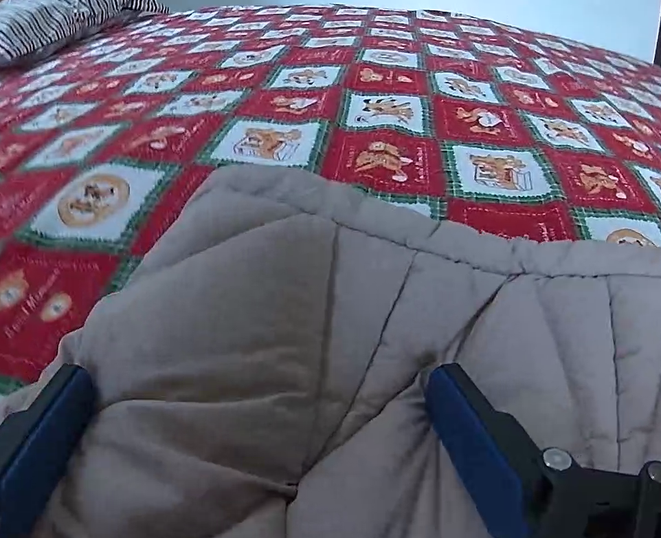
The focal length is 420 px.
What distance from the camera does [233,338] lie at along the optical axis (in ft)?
0.337

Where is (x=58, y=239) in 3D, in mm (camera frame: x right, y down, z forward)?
(-174, -18, 232)

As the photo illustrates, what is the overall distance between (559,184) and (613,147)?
0.148 meters

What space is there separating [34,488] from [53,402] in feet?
0.072

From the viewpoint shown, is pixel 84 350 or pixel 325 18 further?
pixel 325 18

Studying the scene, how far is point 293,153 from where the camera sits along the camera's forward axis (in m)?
0.312

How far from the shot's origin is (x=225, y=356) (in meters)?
0.100

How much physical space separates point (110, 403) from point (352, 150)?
0.274m

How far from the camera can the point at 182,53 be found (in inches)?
22.92

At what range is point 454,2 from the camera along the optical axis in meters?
1.533

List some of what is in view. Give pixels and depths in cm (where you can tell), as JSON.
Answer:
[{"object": "beige quilted padded garment", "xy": [391, 394]}, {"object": "red checked bedspread", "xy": [185, 133], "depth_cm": 33.6}]

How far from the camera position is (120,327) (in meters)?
0.100

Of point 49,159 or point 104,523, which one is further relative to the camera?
point 49,159

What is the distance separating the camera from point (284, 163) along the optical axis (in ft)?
0.983

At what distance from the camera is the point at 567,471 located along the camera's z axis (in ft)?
0.213

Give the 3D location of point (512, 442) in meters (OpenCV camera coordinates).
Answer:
(0.039, 0.035, 0.077)

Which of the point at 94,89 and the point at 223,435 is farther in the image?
the point at 94,89
